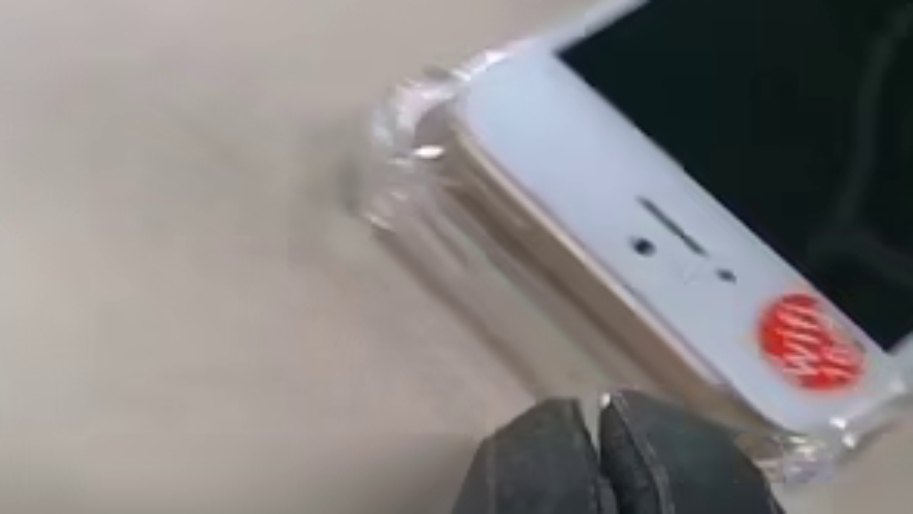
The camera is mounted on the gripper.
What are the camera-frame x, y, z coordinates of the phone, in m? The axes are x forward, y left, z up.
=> (0.126, -0.026, 0.024)
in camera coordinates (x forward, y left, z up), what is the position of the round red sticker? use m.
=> (0.118, -0.031, 0.005)
